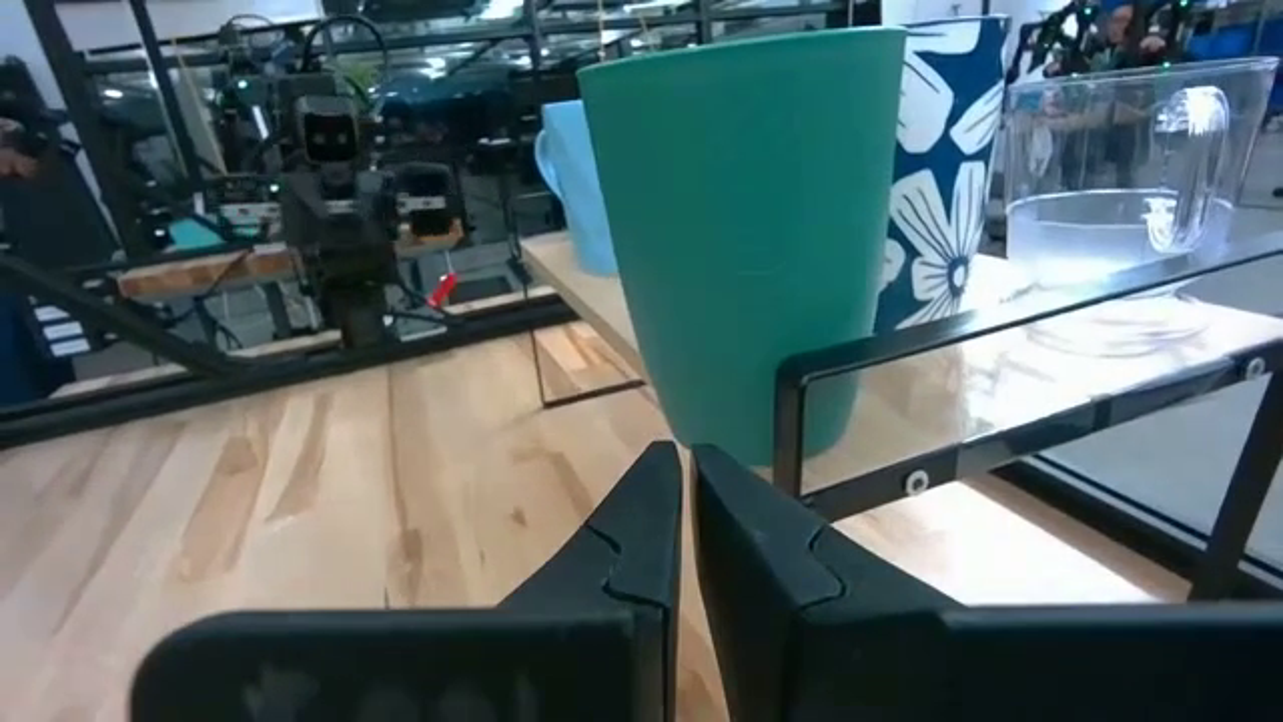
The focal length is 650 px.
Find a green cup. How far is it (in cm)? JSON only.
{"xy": [742, 129], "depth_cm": 13.4}
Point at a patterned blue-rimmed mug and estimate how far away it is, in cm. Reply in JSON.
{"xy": [951, 87], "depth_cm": 20.6}
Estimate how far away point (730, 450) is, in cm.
17.3
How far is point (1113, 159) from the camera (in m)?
0.202
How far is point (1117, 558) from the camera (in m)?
0.321
